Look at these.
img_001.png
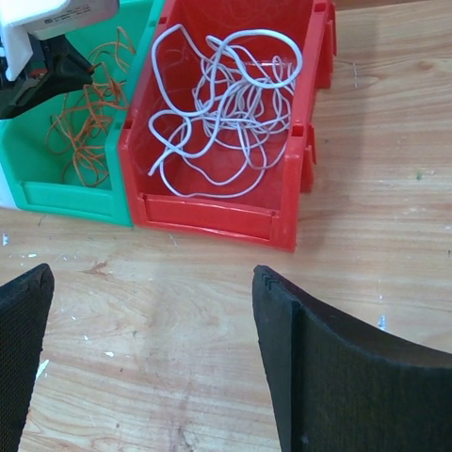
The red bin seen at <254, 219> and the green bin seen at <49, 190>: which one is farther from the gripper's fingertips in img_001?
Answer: the green bin
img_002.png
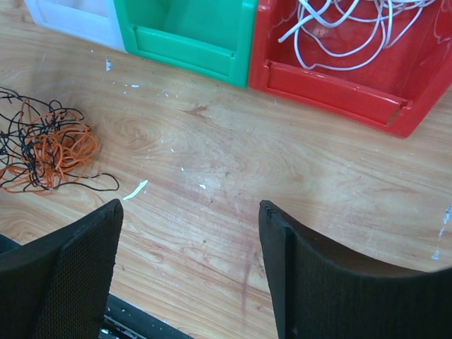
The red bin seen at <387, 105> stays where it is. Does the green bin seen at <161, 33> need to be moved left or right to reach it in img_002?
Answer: right
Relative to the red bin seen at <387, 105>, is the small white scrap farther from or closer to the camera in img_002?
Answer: farther
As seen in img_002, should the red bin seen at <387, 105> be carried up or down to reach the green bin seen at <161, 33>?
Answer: up
